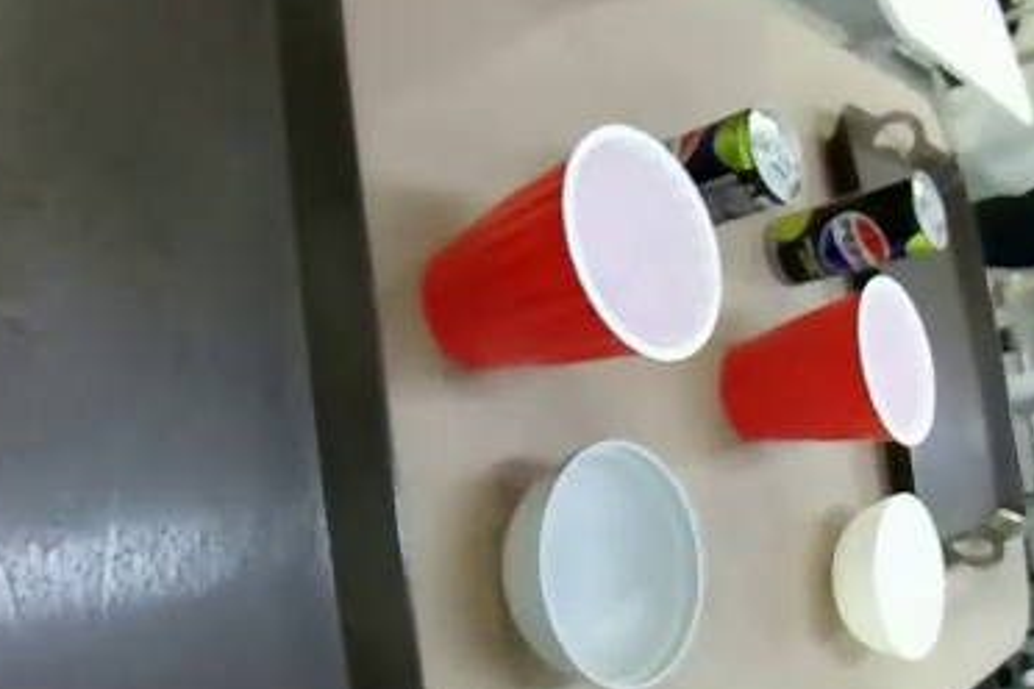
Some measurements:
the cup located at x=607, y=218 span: 11.9 cm
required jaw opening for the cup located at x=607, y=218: 7.7 cm
